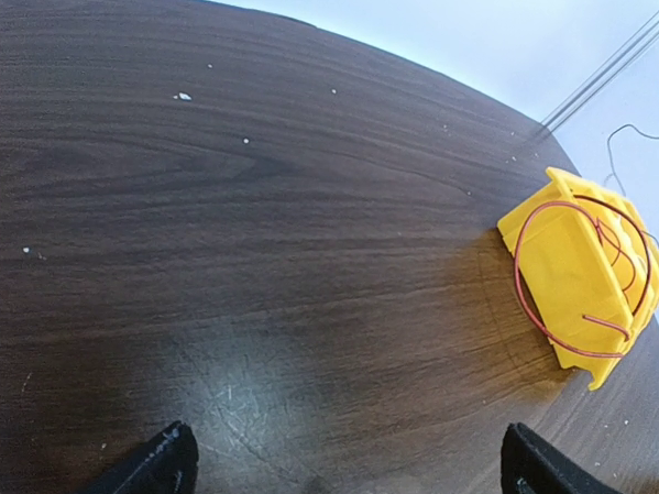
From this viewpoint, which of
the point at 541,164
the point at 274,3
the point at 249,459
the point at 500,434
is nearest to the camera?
the point at 249,459

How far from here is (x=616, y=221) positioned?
30.4 cm

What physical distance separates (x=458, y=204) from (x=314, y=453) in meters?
0.24

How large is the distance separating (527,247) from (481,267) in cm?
5.6

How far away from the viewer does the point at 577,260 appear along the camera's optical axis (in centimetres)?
24.7

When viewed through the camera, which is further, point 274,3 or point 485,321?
point 274,3

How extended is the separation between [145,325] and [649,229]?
820 millimetres

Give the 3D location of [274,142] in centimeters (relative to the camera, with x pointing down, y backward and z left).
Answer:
(-6.9, -23.7, 3.7)

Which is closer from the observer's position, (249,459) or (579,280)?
(249,459)

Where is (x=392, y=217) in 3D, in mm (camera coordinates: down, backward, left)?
(-21, -252, -43)

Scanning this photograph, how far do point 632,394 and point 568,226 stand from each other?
25.7 cm

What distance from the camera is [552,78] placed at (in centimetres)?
59.1

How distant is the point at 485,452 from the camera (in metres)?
0.18

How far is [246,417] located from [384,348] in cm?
8.3

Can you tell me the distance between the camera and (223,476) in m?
0.12

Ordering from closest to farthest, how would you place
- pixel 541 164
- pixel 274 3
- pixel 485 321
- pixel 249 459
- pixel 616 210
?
1. pixel 249 459
2. pixel 485 321
3. pixel 616 210
4. pixel 274 3
5. pixel 541 164

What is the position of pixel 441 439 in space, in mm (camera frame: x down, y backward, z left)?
(104, -175, -60)

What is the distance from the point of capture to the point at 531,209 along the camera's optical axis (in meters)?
0.29

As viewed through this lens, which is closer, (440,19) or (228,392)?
(228,392)

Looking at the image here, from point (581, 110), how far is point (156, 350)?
35.30 inches

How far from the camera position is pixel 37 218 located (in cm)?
13.7

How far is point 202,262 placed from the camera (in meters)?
0.17

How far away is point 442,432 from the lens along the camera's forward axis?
0.18 metres
